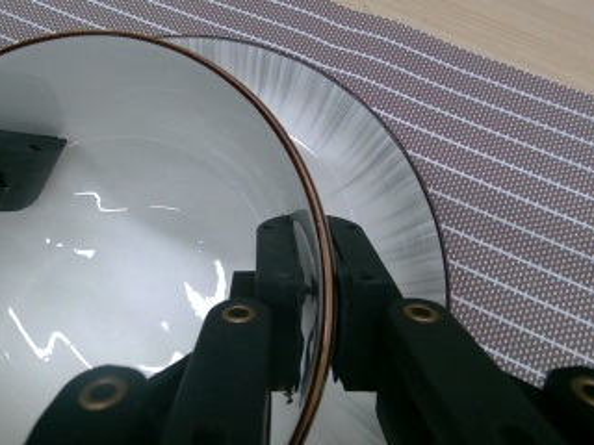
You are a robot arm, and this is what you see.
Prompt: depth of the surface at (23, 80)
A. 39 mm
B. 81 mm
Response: B

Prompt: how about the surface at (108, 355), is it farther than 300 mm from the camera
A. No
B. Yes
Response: A

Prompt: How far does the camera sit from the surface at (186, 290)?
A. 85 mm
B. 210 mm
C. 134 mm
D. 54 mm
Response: C

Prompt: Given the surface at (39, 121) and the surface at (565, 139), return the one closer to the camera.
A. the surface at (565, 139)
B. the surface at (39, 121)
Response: B

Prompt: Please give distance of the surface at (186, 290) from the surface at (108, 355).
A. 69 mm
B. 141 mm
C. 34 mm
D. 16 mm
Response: C

